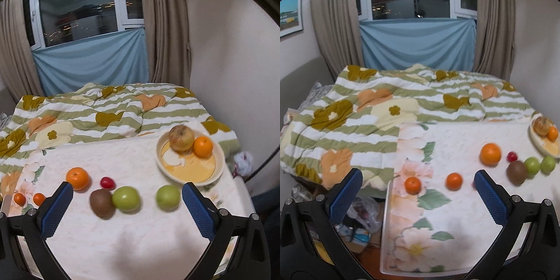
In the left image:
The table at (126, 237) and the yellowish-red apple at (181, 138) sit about 262mm from each other.
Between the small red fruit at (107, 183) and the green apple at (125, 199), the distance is 71mm.
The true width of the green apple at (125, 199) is 56mm.
